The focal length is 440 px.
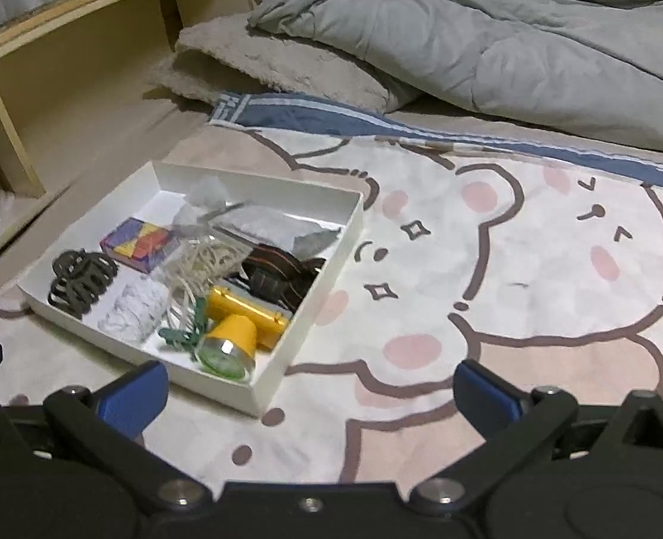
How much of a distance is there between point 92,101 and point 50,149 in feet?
0.628

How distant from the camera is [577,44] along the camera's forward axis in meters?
0.618

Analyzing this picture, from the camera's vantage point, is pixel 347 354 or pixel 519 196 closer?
pixel 347 354

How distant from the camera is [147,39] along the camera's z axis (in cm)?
101.7

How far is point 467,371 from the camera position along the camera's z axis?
0.389ft

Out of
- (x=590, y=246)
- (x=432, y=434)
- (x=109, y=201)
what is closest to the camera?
(x=432, y=434)

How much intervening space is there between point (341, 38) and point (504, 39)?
11.54 inches

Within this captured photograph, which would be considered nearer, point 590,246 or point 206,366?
point 206,366

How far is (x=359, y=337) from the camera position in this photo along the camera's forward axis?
40.0 cm

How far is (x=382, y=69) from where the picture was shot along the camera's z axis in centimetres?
72.5

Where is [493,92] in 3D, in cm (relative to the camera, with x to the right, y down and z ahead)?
(27.3, -29.3, 66.5)

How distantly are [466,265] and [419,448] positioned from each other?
0.212 m

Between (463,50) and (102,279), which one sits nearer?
(102,279)

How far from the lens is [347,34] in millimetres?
678

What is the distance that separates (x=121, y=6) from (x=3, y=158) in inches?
22.51

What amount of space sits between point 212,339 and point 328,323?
0.391ft

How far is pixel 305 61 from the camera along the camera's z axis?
707mm

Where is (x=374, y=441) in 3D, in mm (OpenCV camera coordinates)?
(33, 130, 317)

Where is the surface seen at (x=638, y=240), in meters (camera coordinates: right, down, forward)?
(0.353, -0.030, 0.421)

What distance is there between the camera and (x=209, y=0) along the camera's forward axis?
3.320 ft

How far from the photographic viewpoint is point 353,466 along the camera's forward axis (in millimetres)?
302

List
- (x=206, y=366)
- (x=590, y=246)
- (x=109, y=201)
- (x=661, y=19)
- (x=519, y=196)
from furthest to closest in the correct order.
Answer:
(x=661, y=19), (x=109, y=201), (x=519, y=196), (x=590, y=246), (x=206, y=366)

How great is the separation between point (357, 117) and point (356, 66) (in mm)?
123
